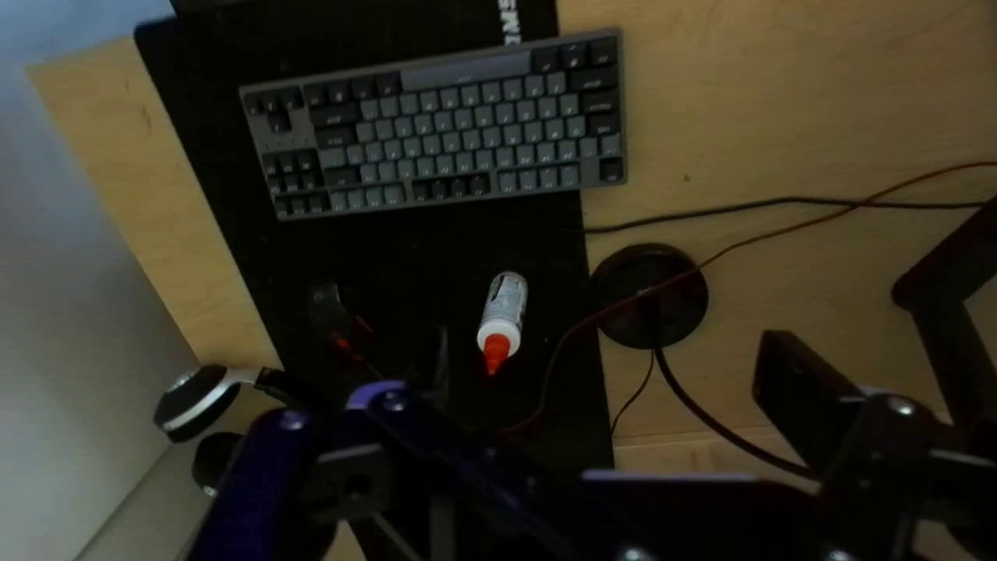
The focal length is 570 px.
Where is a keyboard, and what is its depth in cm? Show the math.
Pixel: (493, 123)
Opposite edges: (259, 160), (622, 105)
Span in the image = √((622 - 259)² + (160 - 105)²) = 367 px
Actual span ≈ 36.0 cm
Distance = focal length · actual span / span in the image = 570 · 36.0 / 367 = 55.9 cm
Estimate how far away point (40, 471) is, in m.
0.795
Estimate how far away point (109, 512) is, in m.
0.881
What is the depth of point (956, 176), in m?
0.521
